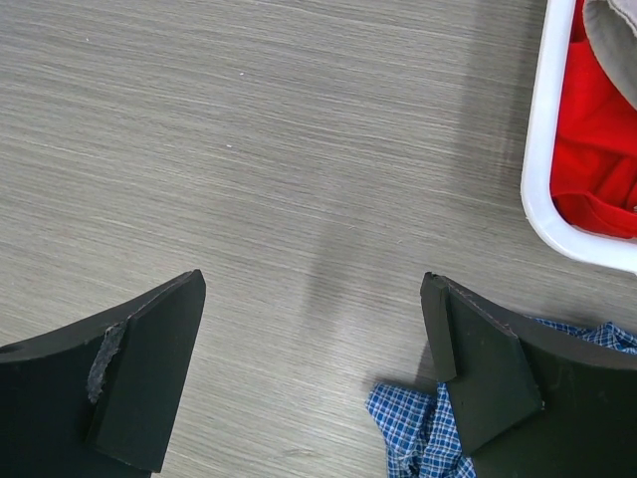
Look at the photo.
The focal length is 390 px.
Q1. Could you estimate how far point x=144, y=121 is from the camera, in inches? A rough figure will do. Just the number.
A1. 13

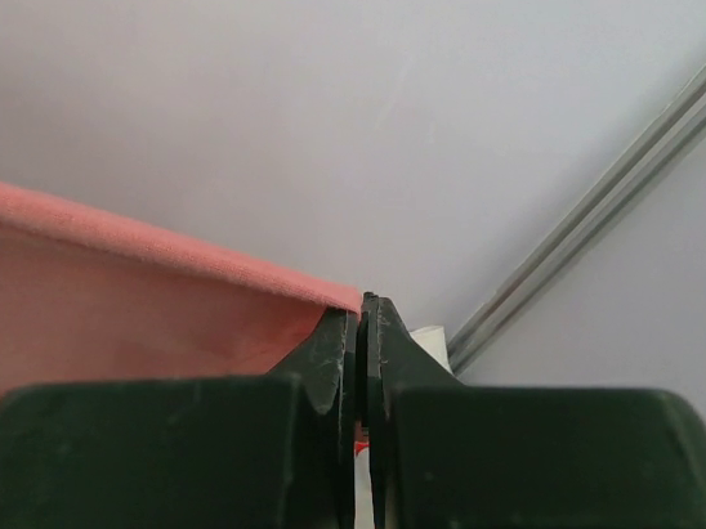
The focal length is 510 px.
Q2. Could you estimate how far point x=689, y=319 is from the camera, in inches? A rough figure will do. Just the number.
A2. 16

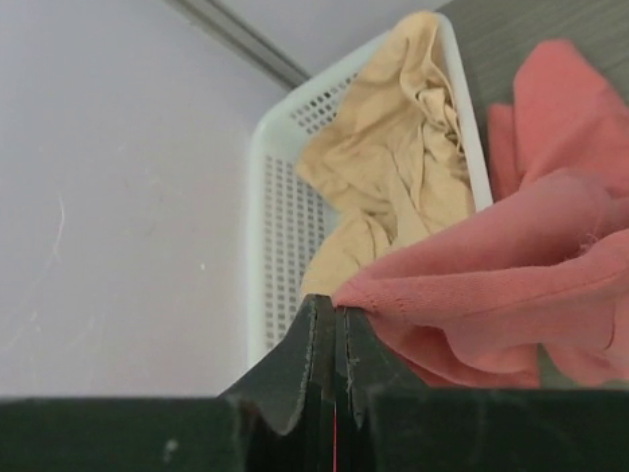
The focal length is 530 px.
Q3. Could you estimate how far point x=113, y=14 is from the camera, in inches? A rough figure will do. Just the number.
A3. 20

